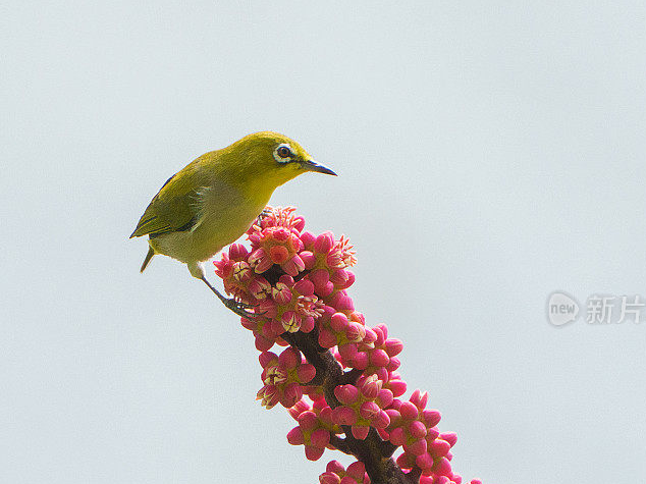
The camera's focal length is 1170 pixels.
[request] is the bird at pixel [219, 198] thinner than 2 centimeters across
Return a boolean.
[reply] false
